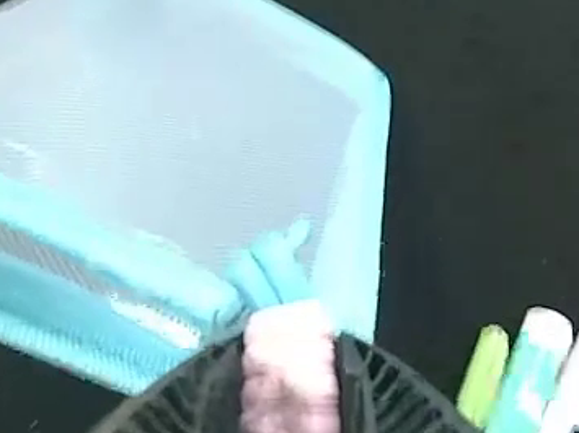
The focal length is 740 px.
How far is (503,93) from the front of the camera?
343 millimetres

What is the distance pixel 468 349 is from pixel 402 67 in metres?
0.131

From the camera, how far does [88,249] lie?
162 mm

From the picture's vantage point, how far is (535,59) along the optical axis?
1.158ft

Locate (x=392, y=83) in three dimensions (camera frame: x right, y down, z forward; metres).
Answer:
(0.047, -0.060, 0.334)

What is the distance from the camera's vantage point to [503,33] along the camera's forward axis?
355mm

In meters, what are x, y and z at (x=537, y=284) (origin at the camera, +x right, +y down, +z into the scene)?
(0.107, 0.029, 0.314)

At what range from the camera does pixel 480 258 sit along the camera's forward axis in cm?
31.4

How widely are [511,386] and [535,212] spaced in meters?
0.082

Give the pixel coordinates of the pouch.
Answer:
(136, 116)

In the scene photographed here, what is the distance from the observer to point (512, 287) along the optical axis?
0.312 m

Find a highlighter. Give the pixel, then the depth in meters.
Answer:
(566, 375), 0.299 meters

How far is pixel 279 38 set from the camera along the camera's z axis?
1.087ft

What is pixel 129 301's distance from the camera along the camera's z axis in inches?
6.49

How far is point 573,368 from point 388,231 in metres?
0.096

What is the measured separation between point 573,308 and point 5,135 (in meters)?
0.233
